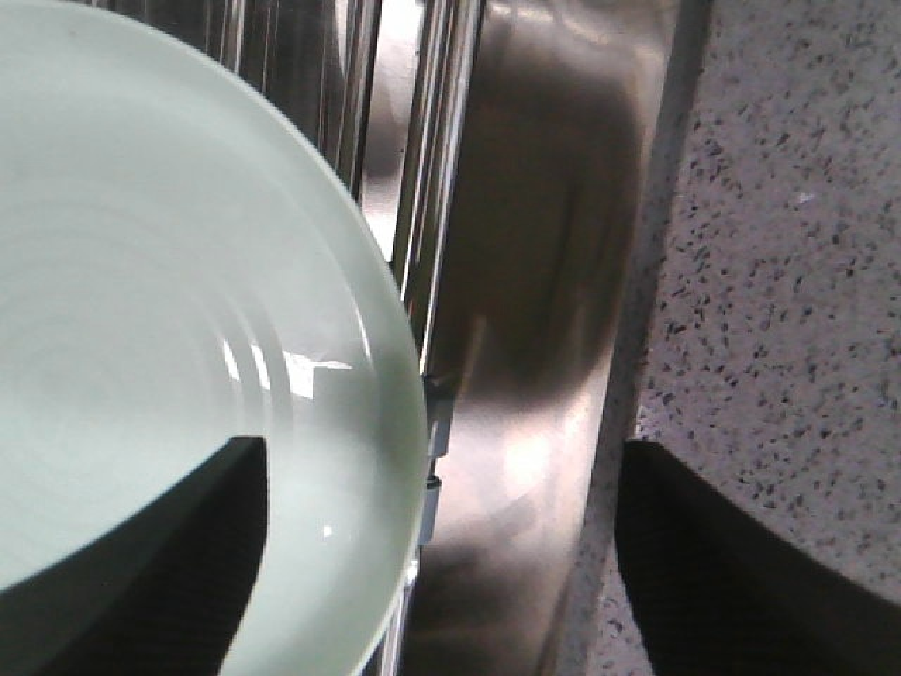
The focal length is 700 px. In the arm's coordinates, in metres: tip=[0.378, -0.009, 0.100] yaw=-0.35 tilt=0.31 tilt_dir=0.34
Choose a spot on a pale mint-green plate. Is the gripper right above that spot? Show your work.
Pale mint-green plate: pixel (199, 296)
Where the gripper would land: (416, 440)
Error right in the image ≈ -0.046 m
Error up in the image ≈ 0.026 m
Image right, in the arm's axes = (cos(yaw), sin(yaw)) = (cos(-0.35), sin(-0.35)) = (0.939, -0.343)
Image up, in the arm's axes = (-sin(yaw), cos(yaw)) = (0.343, 0.939)
Move = error right * image right + error up * image up = -0.046 * (0.939, -0.343) + 0.026 * (0.343, 0.939) = (-0.034, 0.040) m
Goal = tip + move = (0.378, -0.009) + (-0.034, 0.040) = (0.344, 0.031) m
Length of the move = sqrt((-0.034)^2 + 0.040^2) = 0.052 m
Lined up (within 0.02 m)? 0.052 >= 0.02, so no
